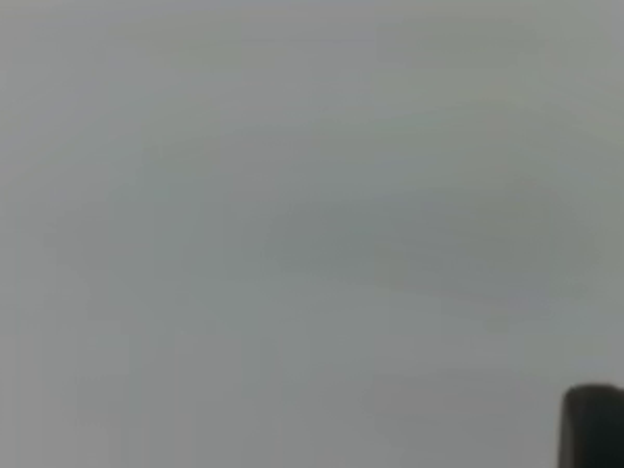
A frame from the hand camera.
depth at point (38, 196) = 0.50 meters.
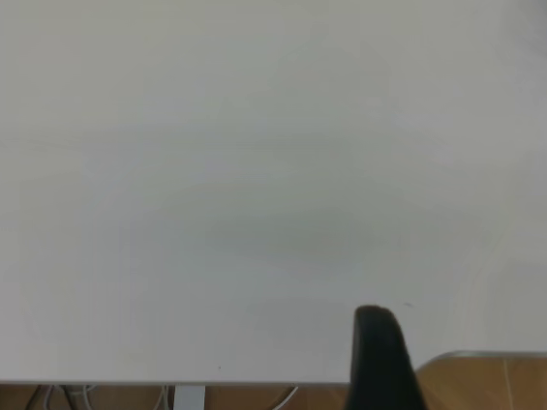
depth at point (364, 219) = 0.49 meters.
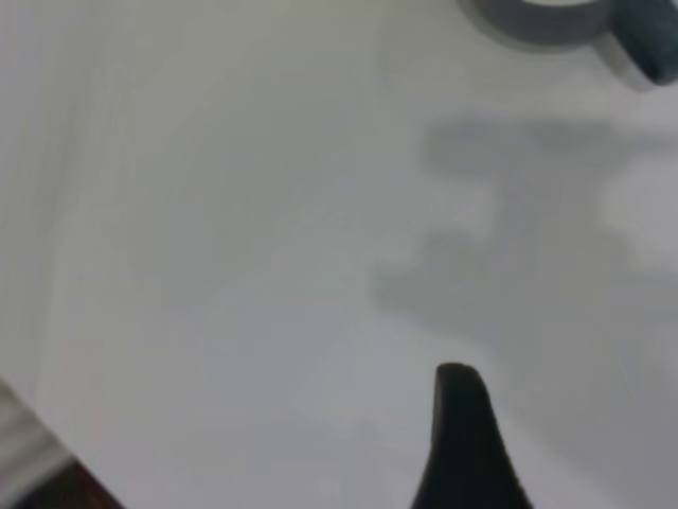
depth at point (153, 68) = 0.38 meters.
